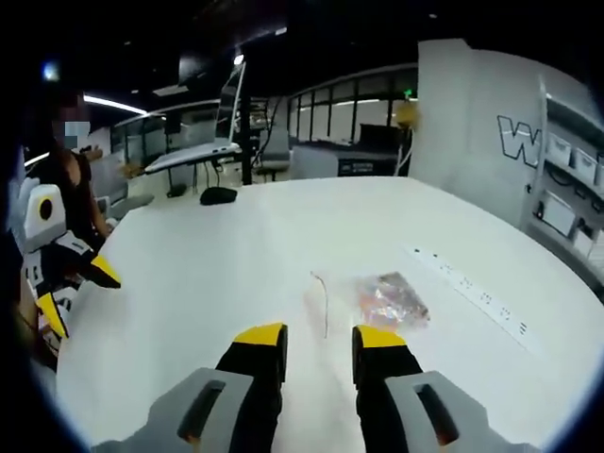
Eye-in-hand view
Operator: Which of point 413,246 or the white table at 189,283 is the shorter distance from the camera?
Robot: white table at 189,283
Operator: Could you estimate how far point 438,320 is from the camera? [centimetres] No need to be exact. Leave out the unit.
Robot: 18
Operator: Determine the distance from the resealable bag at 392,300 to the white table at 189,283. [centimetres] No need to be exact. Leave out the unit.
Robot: 25
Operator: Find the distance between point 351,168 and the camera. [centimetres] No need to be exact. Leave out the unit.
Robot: 213
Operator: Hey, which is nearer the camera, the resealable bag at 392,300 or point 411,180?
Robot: resealable bag at 392,300
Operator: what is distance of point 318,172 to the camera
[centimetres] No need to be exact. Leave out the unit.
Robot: 237
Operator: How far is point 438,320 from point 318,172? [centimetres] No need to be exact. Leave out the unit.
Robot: 236
